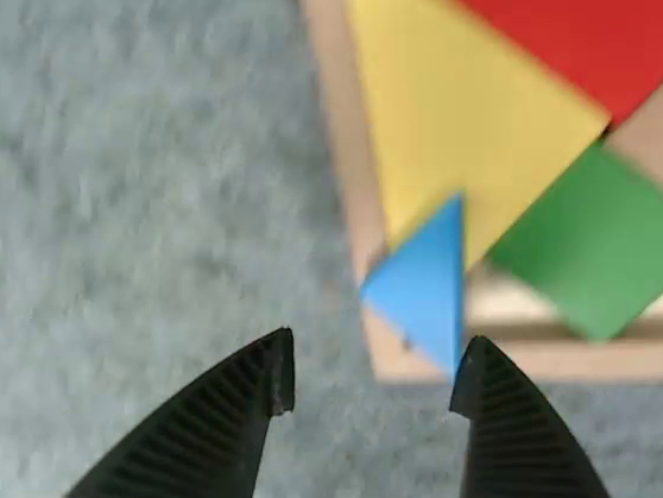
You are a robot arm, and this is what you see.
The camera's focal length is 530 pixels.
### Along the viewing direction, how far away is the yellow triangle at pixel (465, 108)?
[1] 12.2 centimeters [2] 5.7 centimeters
[1] 12.2 centimeters

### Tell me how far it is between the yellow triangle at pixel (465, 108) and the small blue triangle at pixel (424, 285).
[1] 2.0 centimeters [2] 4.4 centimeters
[2] 4.4 centimeters

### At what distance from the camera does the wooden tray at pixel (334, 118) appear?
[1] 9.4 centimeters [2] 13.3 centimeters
[2] 13.3 centimeters

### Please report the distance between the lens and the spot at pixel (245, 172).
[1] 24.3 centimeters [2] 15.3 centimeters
[2] 15.3 centimeters

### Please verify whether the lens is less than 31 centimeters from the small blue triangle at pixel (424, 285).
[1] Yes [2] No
[1] Yes

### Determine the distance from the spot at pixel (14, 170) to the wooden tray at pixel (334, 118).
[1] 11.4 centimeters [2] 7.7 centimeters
[1] 11.4 centimeters

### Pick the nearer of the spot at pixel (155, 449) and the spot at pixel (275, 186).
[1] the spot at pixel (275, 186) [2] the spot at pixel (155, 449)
[2] the spot at pixel (155, 449)

